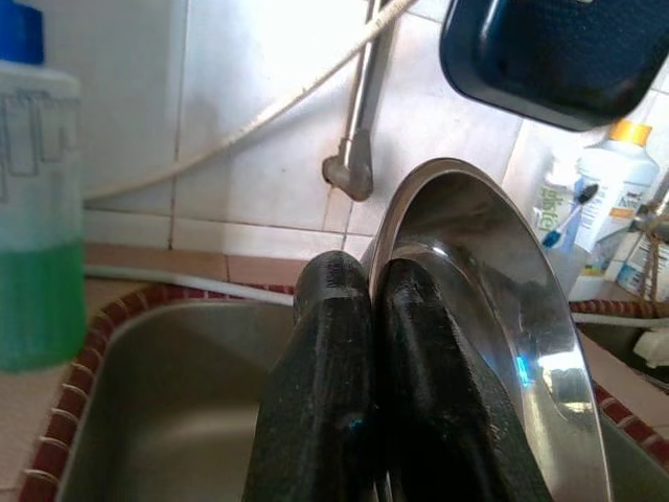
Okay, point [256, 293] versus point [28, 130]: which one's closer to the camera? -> point [28, 130]
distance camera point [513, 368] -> 8.5 inches
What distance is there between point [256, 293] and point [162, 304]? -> 3.2 inches
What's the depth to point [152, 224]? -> 16.4 inches
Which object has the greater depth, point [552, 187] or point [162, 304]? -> point [552, 187]
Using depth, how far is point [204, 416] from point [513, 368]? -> 12.2 inches
